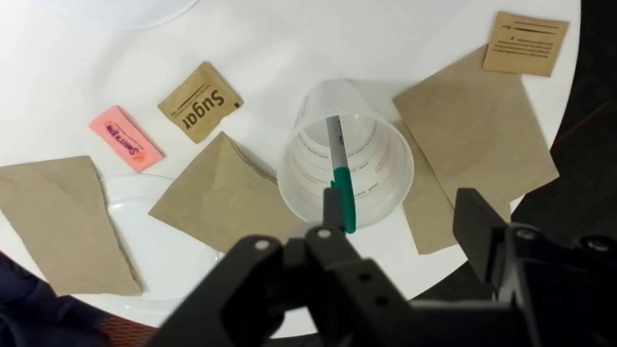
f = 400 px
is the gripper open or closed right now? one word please open
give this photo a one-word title tabletop
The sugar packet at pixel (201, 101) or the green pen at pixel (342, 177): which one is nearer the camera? green pen
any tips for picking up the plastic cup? grip gently so it doesn't crush
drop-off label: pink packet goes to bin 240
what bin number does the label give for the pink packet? bin 240
